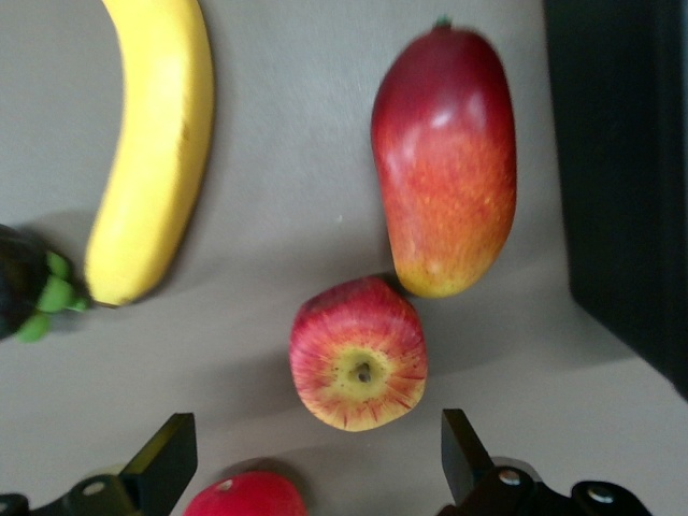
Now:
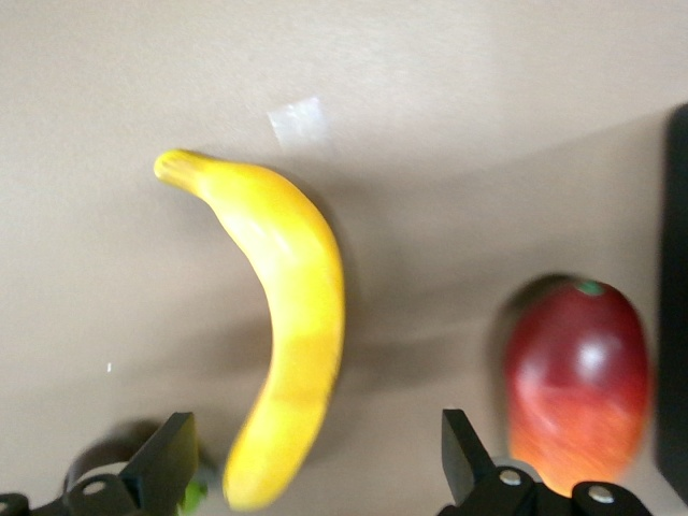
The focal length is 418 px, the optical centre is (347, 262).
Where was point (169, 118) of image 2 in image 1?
out of view
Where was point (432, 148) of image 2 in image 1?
out of view
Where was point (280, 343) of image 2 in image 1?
[131, 81]
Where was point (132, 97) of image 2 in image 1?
out of view
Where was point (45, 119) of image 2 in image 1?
out of view
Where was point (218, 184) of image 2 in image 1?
out of view
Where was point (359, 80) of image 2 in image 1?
out of view
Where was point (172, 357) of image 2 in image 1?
[51, 147]
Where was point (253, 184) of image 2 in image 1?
out of view
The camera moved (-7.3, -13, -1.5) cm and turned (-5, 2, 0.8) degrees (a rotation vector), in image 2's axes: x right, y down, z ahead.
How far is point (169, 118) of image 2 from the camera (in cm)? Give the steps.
Match in image 1: out of view, so can't triangulate
Depth by eye ~ 18.8 cm
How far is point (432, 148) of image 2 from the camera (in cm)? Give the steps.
Match in image 1: out of view, so can't triangulate
Depth by eye ~ 19.5 cm
